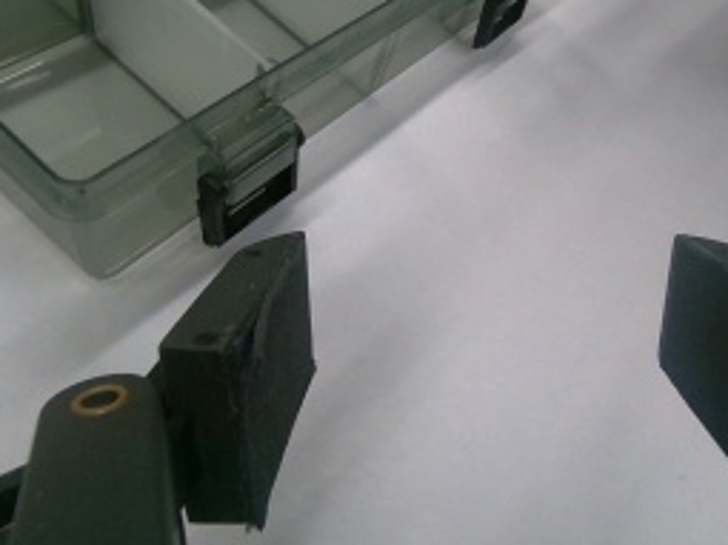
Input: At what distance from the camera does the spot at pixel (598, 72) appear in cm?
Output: 22.6 cm.
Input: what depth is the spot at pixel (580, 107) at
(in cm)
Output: Depth: 21.5 cm.
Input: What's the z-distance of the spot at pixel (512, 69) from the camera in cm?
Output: Its depth is about 21.5 cm.
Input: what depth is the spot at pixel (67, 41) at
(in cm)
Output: That's 17.6 cm.
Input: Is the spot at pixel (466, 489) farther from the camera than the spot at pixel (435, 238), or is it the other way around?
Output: The farther one is the spot at pixel (435, 238).
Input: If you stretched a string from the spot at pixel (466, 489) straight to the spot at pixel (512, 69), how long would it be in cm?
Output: 14.5 cm
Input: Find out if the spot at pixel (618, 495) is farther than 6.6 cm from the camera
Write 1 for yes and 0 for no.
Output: 1
